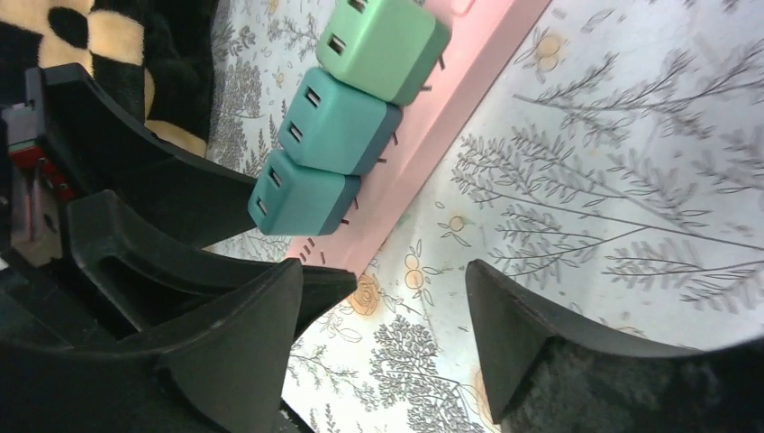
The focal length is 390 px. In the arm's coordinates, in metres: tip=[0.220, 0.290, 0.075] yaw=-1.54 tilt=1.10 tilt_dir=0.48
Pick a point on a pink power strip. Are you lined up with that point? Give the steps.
Pink power strip: pixel (489, 23)
Going straight down, the gripper lands at: (470, 261)
Error right in the image ≈ 0.028 m
Error up in the image ≈ 0.103 m
Image right, in the arm's axes = (cos(yaw), sin(yaw)) = (cos(-1.54), sin(-1.54)) = (0.031, -1.000)
Image up, in the arm's axes = (-sin(yaw), cos(yaw)) = (1.000, 0.031)
Move = error right × image right + error up × image up = 0.028 × (0.031, -1.000) + 0.103 × (1.000, 0.031) = (0.104, -0.025) m
Goal = tip + move = (0.220, 0.290) + (0.104, -0.025) = (0.324, 0.265) m
Distance to move = √(0.104² + (-0.025)²) = 0.107 m
Lined up (within 0.02 m)? 0.107 ≥ 0.02, so no
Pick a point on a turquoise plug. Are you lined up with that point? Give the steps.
Turquoise plug: pixel (341, 124)
Going straight down, the gripper lands at: (470, 261)
Error right in the image ≈ -0.026 m
Error up in the image ≈ 0.062 m
Image right, in the arm's axes = (cos(yaw), sin(yaw)) = (cos(-1.54), sin(-1.54)) = (0.031, -1.000)
Image up, in the arm's axes = (-sin(yaw), cos(yaw)) = (1.000, 0.031)
Move = error right × image right + error up × image up = -0.026 × (0.031, -1.000) + 0.062 × (1.000, 0.031) = (0.061, 0.028) m
Goal = tip + move = (0.220, 0.290) + (0.061, 0.028) = (0.281, 0.318) m
Distance to move = √(0.061² + 0.028²) = 0.067 m
Lined up (within 0.02 m)? 0.067 ≥ 0.02, so no
